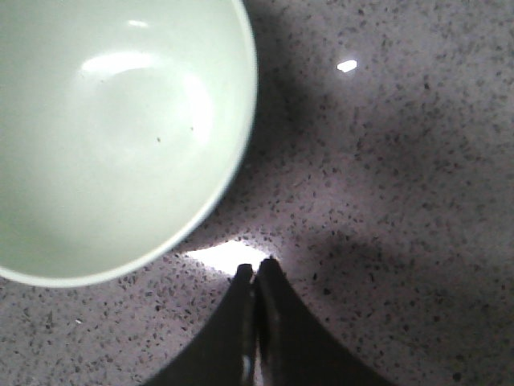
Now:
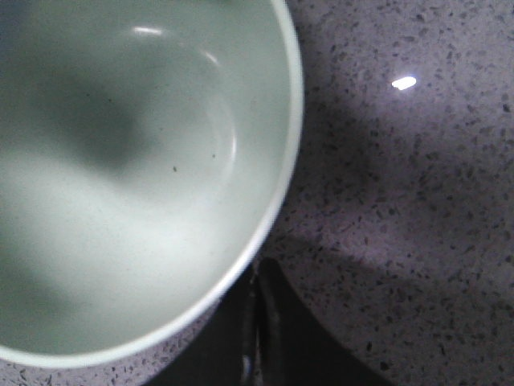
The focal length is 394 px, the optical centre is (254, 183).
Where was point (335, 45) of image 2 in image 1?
[291, 34]
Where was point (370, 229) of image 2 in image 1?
[318, 184]
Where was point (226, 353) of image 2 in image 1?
on the gripper
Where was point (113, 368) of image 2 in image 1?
[105, 303]
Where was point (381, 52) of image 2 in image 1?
[329, 40]
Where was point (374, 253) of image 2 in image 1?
[320, 203]
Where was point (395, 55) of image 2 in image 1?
[340, 43]
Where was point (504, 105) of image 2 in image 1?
[425, 84]
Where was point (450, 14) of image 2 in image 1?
[385, 9]
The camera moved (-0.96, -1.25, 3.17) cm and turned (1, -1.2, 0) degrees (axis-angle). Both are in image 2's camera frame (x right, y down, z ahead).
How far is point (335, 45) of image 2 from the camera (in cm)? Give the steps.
In image 1: (291, 34)
Lens distortion: small
Corrected for the turn = (291, 34) rotated by (-1, 1.2, 0) degrees = (299, 41)
Shift in x = 299 − 335 = -36 px
Pixels from centre = 299 − 254 = 45 px
Depth = (focal length × move right − pixels from centre × move ahead) / shift = (394 × (-0.96) − 45 × 3.17) / (-36) = (-378.24 − 142.65) / (-36) = -520.89 / (-36) = 14.5 cm
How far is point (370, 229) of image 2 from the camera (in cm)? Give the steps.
In image 1: (318, 184)
Lens distortion: small
Corrected for the turn = (318, 184) rotated by (-1, 1.2, 0) degrees = (327, 191)
Shift in x = 327 − 370 = -43 px
Pixels from centre = 327 − 254 = 73 px
Depth = (focal length × move right − pixels from centre × move ahead) / shift = (394 × (-0.96) − 73 × 3.17) / (-43) = (-378.24 − 231.41) / (-43) = -609.65 / (-43) = 14.2 cm
